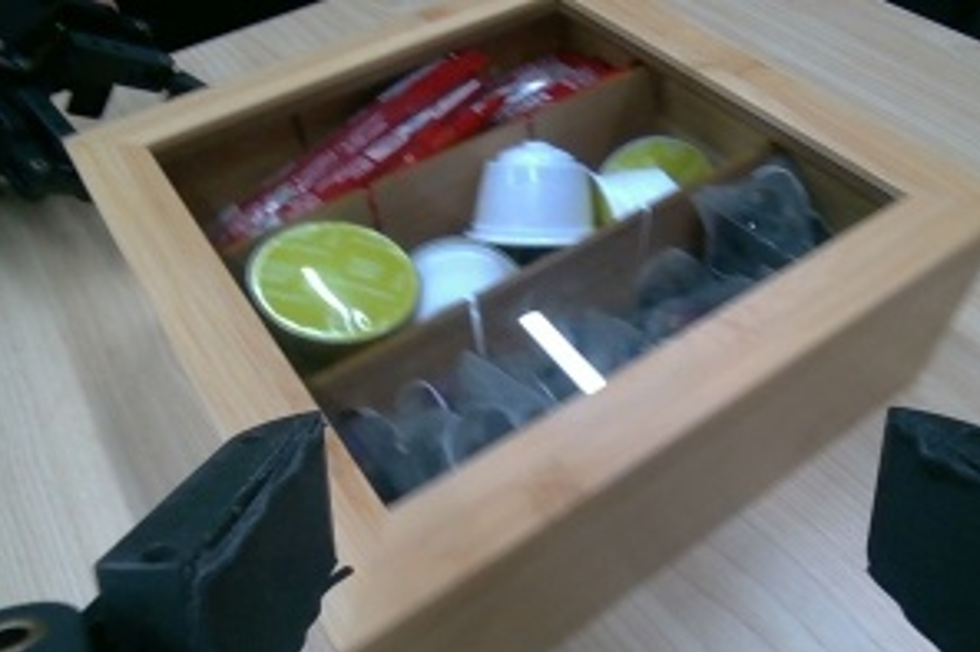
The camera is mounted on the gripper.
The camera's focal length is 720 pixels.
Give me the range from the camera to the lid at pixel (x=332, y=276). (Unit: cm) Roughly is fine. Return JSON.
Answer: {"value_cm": 23}
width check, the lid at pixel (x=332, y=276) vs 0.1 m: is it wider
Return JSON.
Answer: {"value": false}
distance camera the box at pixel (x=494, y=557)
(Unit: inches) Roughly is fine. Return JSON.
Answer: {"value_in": 6}
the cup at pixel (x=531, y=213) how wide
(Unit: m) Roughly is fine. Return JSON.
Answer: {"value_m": 0.04}
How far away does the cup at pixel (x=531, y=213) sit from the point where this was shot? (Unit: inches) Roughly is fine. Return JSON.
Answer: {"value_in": 10}
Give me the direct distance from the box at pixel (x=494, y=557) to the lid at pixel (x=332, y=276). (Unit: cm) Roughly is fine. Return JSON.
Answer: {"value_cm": 12}
